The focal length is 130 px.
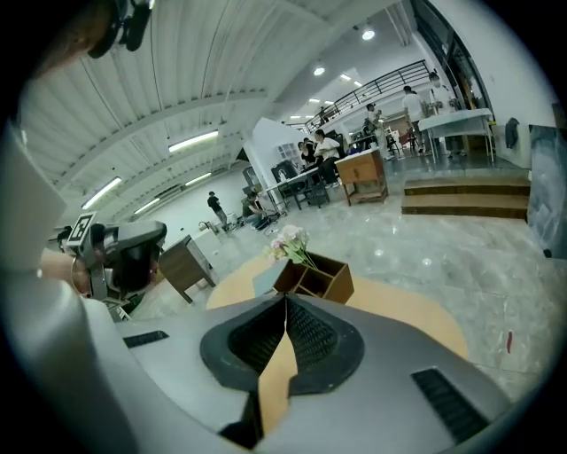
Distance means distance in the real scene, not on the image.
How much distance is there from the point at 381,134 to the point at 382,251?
3.94m

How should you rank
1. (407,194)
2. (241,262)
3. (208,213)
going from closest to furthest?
(407,194)
(241,262)
(208,213)

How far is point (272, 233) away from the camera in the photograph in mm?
2687

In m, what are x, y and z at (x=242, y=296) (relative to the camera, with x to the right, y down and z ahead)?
(-0.205, 0.319, 0.569)

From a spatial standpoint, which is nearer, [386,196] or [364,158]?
[364,158]

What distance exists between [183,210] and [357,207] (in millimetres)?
6505

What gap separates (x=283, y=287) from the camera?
0.45m

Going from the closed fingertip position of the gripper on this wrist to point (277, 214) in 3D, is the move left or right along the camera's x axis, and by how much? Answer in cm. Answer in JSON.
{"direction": "left", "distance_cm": 22.5}

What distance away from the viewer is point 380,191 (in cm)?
165.1

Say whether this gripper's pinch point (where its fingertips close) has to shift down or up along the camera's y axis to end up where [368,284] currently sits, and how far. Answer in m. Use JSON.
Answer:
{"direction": "down", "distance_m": 0.120}

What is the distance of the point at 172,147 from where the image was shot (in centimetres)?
212.2

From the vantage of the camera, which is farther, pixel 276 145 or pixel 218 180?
pixel 218 180

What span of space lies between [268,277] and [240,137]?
493.7 cm

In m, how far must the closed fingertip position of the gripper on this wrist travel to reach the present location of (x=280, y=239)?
0.34

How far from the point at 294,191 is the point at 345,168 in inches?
66.47

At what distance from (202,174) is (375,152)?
19.490 ft

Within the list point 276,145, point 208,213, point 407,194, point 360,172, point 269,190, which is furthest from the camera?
point 208,213

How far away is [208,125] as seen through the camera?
8.526 ft

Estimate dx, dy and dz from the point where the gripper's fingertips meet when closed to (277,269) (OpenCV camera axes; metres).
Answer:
(-0.034, 0.147, 0.530)

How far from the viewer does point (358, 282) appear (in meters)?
0.38

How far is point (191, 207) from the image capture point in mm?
5195

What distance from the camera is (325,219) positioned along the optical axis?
2159 millimetres

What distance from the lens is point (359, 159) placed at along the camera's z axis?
1621mm

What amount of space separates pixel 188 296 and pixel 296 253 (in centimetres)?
197.1

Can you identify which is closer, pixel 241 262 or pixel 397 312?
pixel 397 312

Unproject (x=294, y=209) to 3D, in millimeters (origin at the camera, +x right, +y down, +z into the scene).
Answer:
(233, -517, 3677)

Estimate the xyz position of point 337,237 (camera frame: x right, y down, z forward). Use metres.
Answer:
(0.618, 0.108, 1.562)
